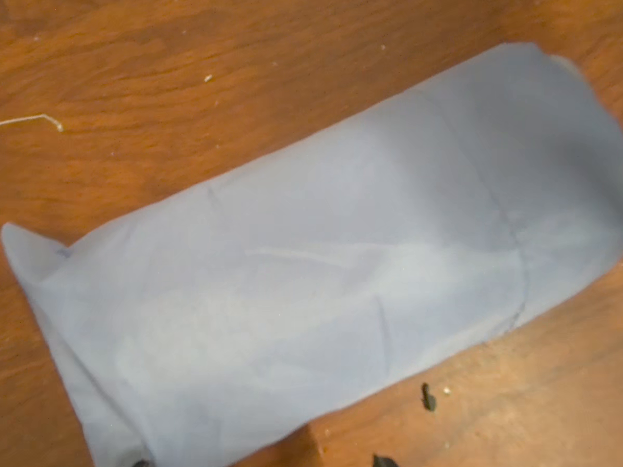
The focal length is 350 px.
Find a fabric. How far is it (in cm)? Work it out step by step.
Pixel: (244, 306)
Edge pixels: (294, 144), (394, 382)
Apparent size = √((394 - 294)² + (382 - 144)²) = 258 px
True size ≈ 8.2 cm
Distance from the camera = focal length · true size / apparent size = 350 · 8.2 / 258 = 11.1 cm
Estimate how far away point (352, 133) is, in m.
0.120
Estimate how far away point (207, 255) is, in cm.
11.3
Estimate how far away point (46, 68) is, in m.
0.136
